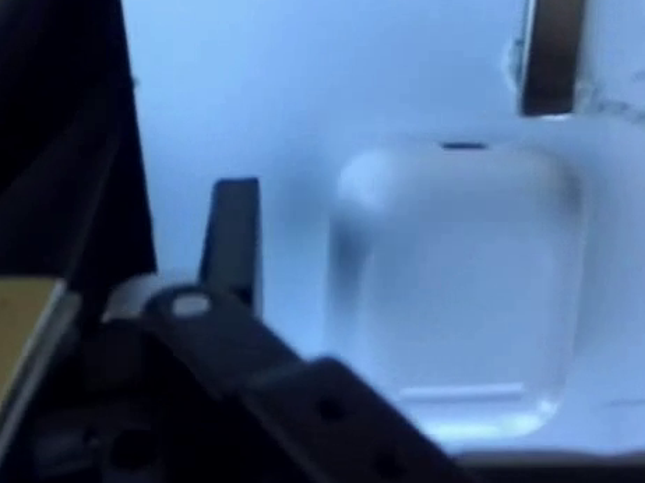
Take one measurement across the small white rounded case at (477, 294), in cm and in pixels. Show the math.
Actual size ≈ 4.5 cm
Edges: (326, 285), (579, 301)
Size in the image = √((579 - 326)² + (301 - 285)²) = 254 px
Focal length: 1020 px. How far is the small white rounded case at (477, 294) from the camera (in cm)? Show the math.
Depth = focal length · actual size / size in the image = 1020 · 4.5 / 254 = 18.1 cm
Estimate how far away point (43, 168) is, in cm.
16.1
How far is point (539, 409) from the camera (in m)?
0.191
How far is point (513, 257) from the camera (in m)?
0.171
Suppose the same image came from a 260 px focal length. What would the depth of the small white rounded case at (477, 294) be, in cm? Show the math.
Depth = focal length · actual size / size in the image = 260 · 4.5 / 254 = 4.6 cm
